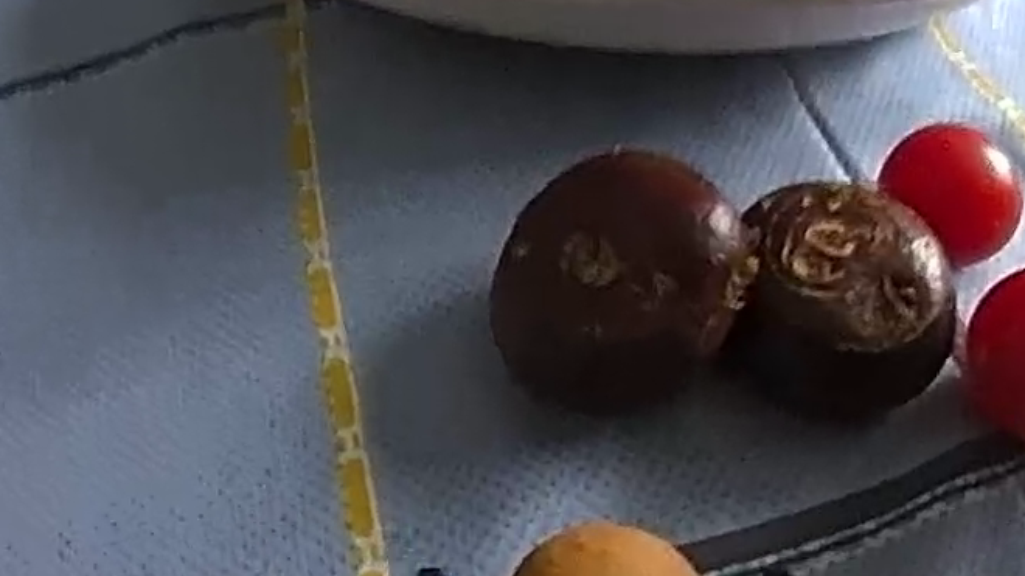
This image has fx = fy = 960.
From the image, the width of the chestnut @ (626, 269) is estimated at 3.9 cm.
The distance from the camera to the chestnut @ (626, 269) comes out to 14.0 cm.
